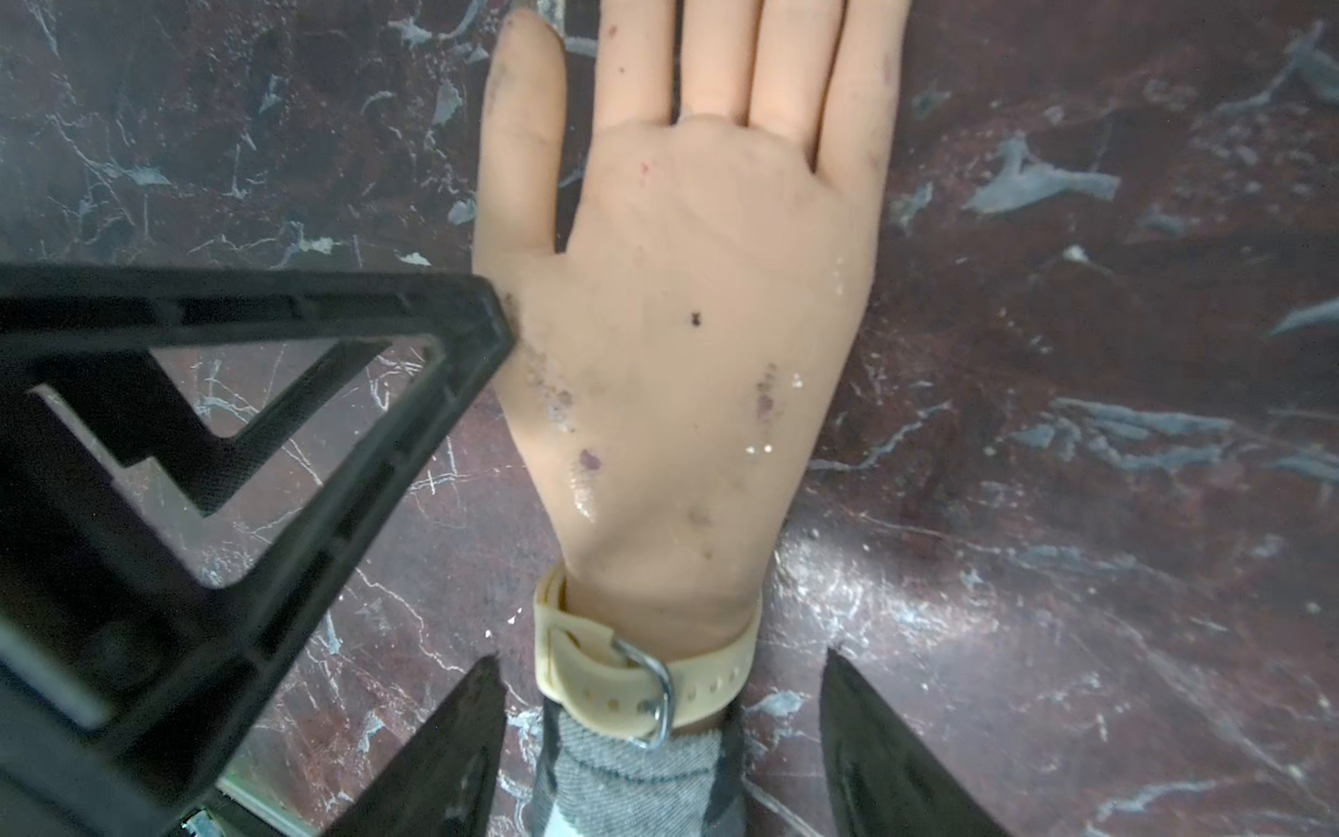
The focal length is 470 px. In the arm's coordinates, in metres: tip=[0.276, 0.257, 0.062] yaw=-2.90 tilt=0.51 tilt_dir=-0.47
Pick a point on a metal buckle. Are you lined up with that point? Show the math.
Metal buckle: pixel (625, 649)
Going straight down, the gripper lands at: (667, 670)
Error right in the image: about -0.008 m
Error up in the image: about 0.003 m
Image right, in the arm's axes = (cos(yaw), sin(yaw)) = (cos(-2.90), sin(-2.90)) = (-0.971, -0.239)
Image up, in the arm's axes = (-sin(yaw), cos(yaw)) = (0.239, -0.971)
Move = error right * image right + error up * image up = -0.008 * (-0.971, -0.239) + 0.003 * (0.239, -0.971) = (0.008, -0.001) m
Target = tip + move = (0.276, 0.257) + (0.008, -0.001) = (0.284, 0.256) m
Length of the move = sqrt(0.008^2 + (-0.001)^2) = 0.008 m
Lined up (within 0.02 m)? 0.008 < 0.02, so yes
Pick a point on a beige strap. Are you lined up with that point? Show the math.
Beige strap: pixel (607, 690)
Going straight down, the gripper lands at: (667, 670)
Error right in the image: about -0.011 m
Error up in the image: about -0.003 m
Image right, in the arm's axes = (cos(yaw), sin(yaw)) = (cos(-2.90), sin(-2.90)) = (-0.971, -0.239)
Image up, in the arm's axes = (-sin(yaw), cos(yaw)) = (0.239, -0.971)
Move = error right * image right + error up * image up = -0.011 * (-0.971, -0.239) + (-0.003) * (0.239, -0.971) = (0.010, 0.006) m
Target = tip + move = (0.276, 0.257) + (0.010, 0.006) = (0.286, 0.263) m
Length of the move = sqrt(0.010^2 + 0.006^2) = 0.012 m
Lined up (within 0.02 m)? 0.012 < 0.02, so yes
